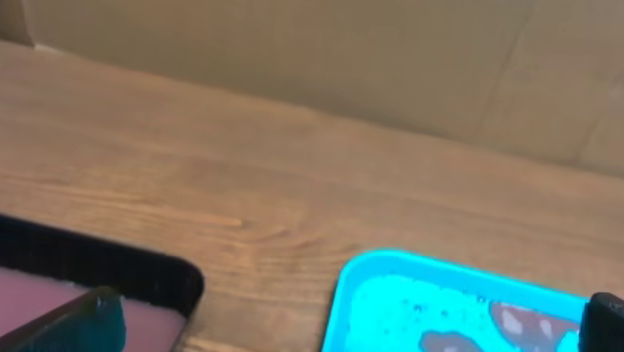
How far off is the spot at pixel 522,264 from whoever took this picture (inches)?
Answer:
approximately 16.6 inches
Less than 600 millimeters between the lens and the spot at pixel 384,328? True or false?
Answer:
true
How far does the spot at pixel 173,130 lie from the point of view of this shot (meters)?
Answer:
approximately 0.522 meters
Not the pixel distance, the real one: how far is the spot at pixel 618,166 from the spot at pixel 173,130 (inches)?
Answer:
approximately 22.5 inches
